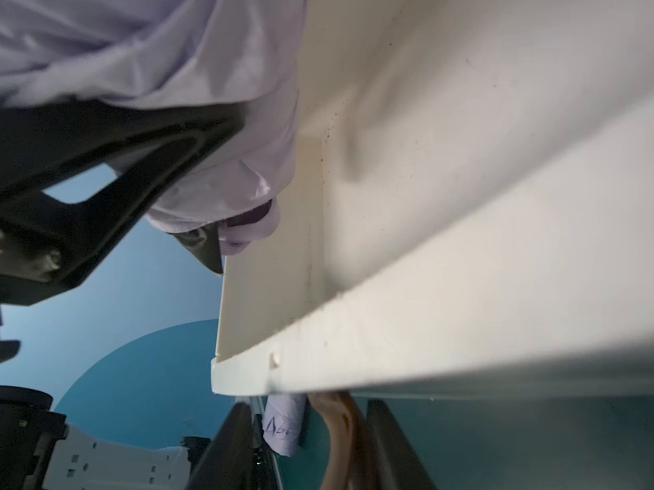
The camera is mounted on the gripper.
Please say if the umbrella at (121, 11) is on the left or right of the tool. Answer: Left.
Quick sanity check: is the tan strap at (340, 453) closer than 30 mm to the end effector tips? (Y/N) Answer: Y.
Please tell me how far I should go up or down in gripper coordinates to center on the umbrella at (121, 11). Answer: Up by 92 mm.
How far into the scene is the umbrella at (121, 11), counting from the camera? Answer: 61 mm.
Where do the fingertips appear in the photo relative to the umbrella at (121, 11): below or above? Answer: Below.
